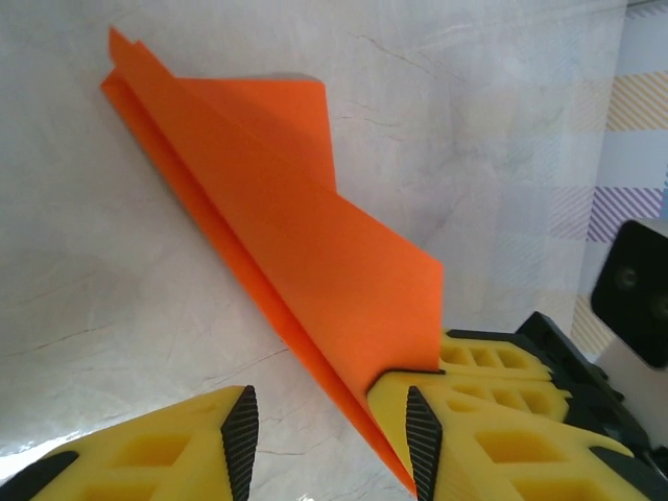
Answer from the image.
Which way, and how far, should the hand shift sideways to be centered on the orange paper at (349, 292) in mm?
Answer:
right 5
How far is the orange paper in front of your fingers, counting only the gripper's forward direction in mm?
Answer:
35
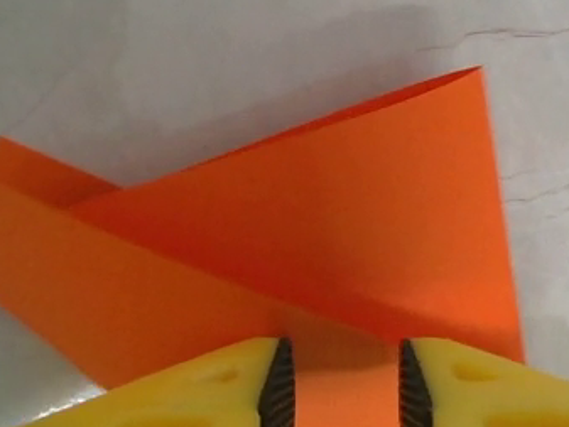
How far is the paper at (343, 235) in front of your fingers, counting only the gripper's forward direction in mm?
Answer:
16
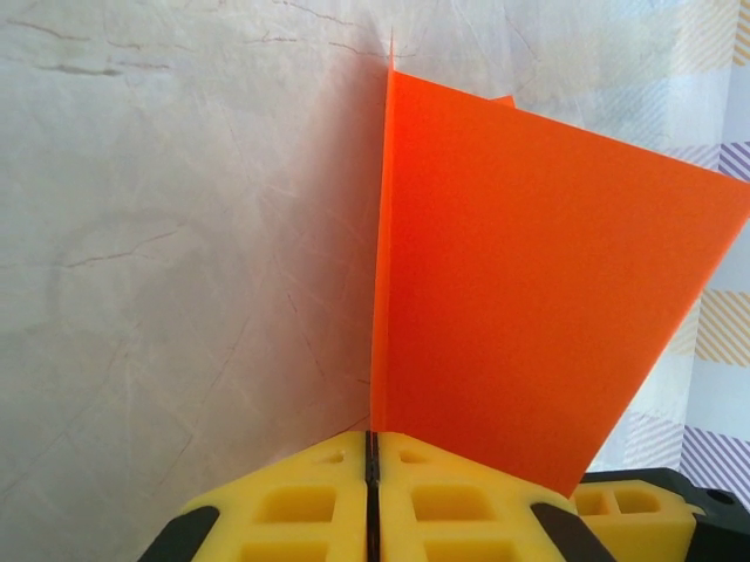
How far is the orange paper at (547, 251) in front of your fingers, counting only the gripper's forward direction in mm?
Answer:
27
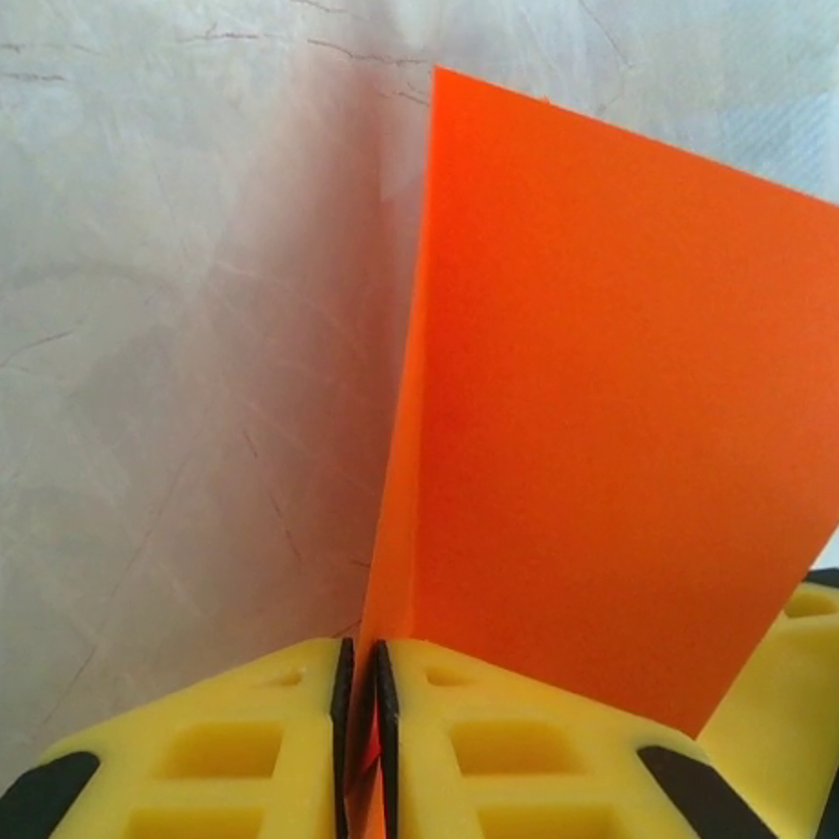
How far is the orange paper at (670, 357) in front of your fingers, counting only the gripper's forward direction in mm?
Answer:
27
